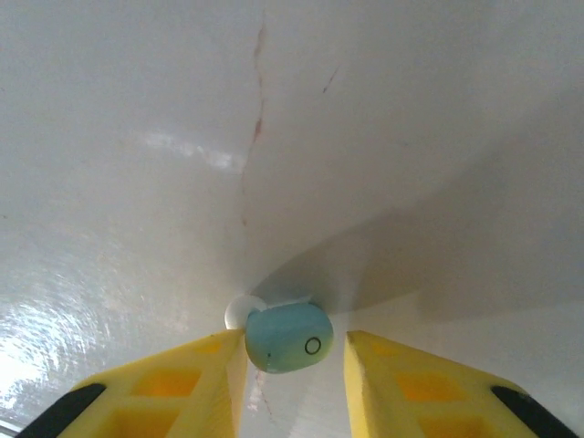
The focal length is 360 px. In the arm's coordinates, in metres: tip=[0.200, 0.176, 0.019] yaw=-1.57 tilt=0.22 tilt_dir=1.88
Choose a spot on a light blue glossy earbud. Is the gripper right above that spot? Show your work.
Light blue glossy earbud: pixel (288, 338)
Spot straight below the gripper: (295, 347)
Gap right in the picture ≈ -0.001 m
Gap up in the picture ≈ 0.008 m
Picture right, in the arm's axes = (cos(yaw), sin(yaw)) = (cos(-1.57), sin(-1.57)) = (0.001, -1.000)
Picture up, in the arm's axes = (-sin(yaw), cos(yaw)) = (1.000, 0.001)
Move = gap right × picture right + gap up × picture up = -0.001 × (0.001, -1.000) + 0.008 × (1.000, 0.001) = (0.008, 0.001) m
New position = tip + move = (0.200, 0.176) + (0.008, 0.001) = (0.208, 0.177) m
Length of the move = √(0.008² + 0.001²) = 0.008 m
Lined up (within 0.02 m)? 0.008 < 0.02, so yes
